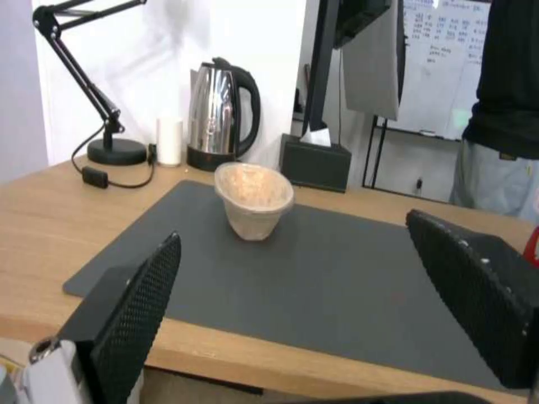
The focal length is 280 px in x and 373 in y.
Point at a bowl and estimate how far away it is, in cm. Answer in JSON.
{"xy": [255, 192], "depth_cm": 57.9}
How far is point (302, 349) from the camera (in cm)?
29.8
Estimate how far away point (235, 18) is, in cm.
81.4
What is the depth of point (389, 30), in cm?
156.2
